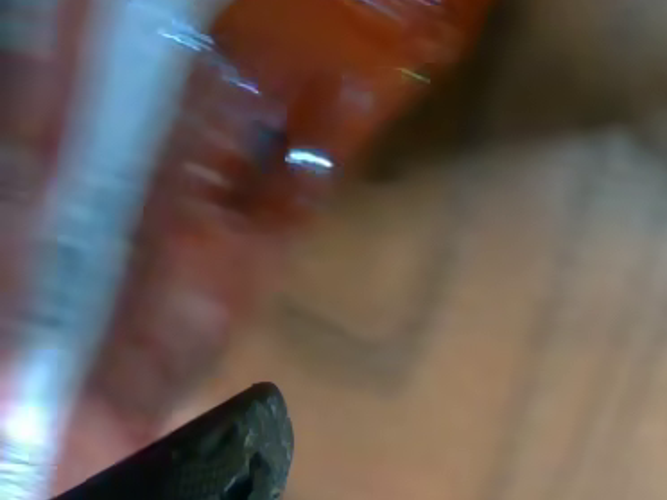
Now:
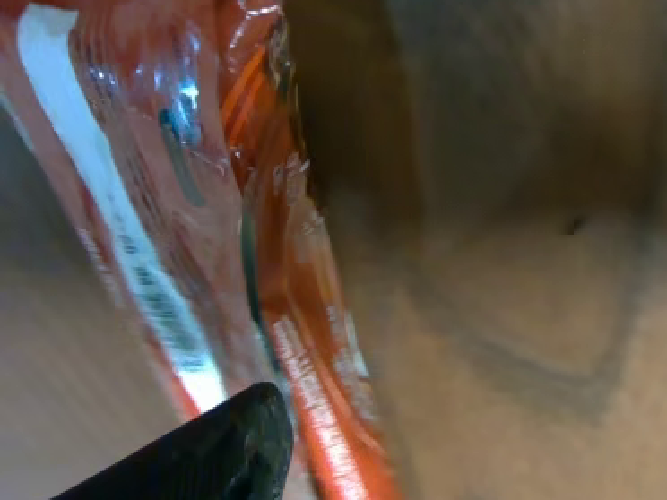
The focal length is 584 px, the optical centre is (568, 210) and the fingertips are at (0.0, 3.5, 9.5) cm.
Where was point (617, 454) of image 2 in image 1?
[416, 429]
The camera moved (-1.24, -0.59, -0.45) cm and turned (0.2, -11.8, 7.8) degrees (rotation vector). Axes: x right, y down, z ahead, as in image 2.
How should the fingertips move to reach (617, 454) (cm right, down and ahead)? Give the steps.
In image 1: (416, 429)
Lens distortion: small
Without the rotation = (416, 429) rotated by (-0.2, 11.8, -7.8) degrees = (569, 436)
Parallax in x = 569 − 617 = -48 px
Pixels from centre = 569 − 568 = 1 px
Depth = (focal length × move right − pixels from centre × move ahead) / parallax = (584 × (-1.24) − 1 × (-0.45)) / (-48) = (-724.16 − (-0.45)) / (-48) = -723.71 / (-48) = 15.1 cm
Right of the camera = (x − centre x) × depth / focal length = (617 − 568) × 15.1 / 584 = 1.3 cm
Down from the camera = (y − centre y) × depth / focal length = (454 − 210) × 15.1 / 584 = 6.3 cm
Offset = (right, down, depth) − fingertips = (1.3, 6.3, 15.1) − (0.0, 3.5, 9.5) = (1.3, 2.8, 5.6) cm
If I closed now, would that point be between the fingertips? no
